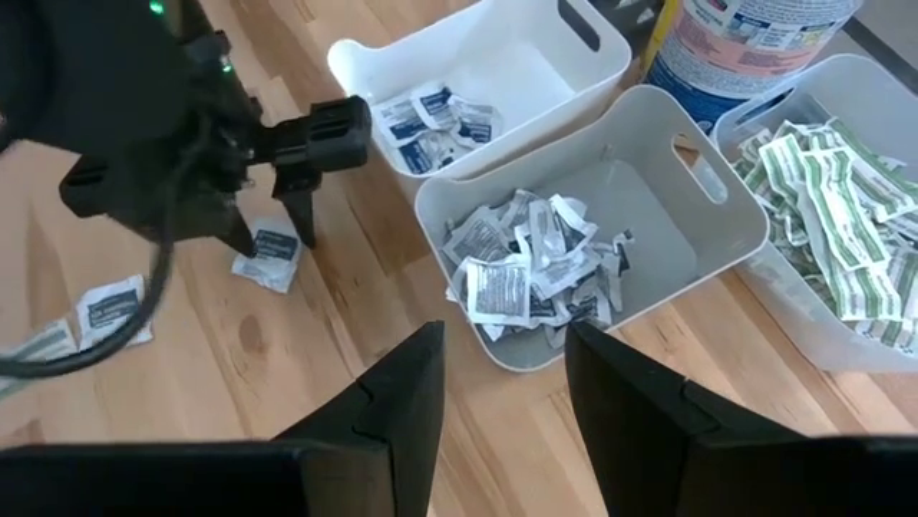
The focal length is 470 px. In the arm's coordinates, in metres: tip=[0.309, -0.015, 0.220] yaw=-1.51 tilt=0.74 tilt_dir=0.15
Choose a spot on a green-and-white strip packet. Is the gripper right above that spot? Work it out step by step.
Green-and-white strip packet: at (855, 243)
Where the gripper would land: (508, 406)
Error right in the picture ≈ 0.235 m
Error up in the picture ≈ 0.100 m
Picture right, in the arm's axes = (cos(yaw), sin(yaw)) = (cos(-1.51), sin(-1.51)) = (0.061, -0.998)
Picture up, in the arm's axes = (-sin(yaw), cos(yaw)) = (0.998, 0.061)
Move = error right · picture right + error up · picture up = 0.235 · (0.061, -0.998) + 0.100 · (0.998, 0.061) = (0.114, -0.228) m
New position = tip + move = (0.309, -0.015) + (0.114, -0.228) = (0.423, -0.243) m
Distance to move = √(0.114² + (-0.228)²) = 0.255 m
Lined up (within 0.02 m)? 0.255 ≥ 0.02, so no
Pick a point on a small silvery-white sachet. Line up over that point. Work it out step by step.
Small silvery-white sachet: at (268, 267)
Where the gripper would land: (508, 406)
Error right in the picture ≈ -0.184 m
Error up in the picture ≈ 0.103 m
Picture right, in the arm's axes = (cos(yaw), sin(yaw)) = (cos(-1.51), sin(-1.51)) = (0.061, -0.998)
Picture up, in the arm's axes = (-sin(yaw), cos(yaw)) = (0.998, 0.061)
Move = error right · picture right + error up · picture up = -0.184 · (0.061, -0.998) + 0.103 · (0.998, 0.061) = (0.092, 0.190) m
New position = tip + move = (0.309, -0.015) + (0.092, 0.190) = (0.401, 0.175) m
Distance to move = √(0.092² + 0.190²) = 0.211 m
Lined up before the move (within 0.02 m)? 0.211 ≥ 0.02, so no
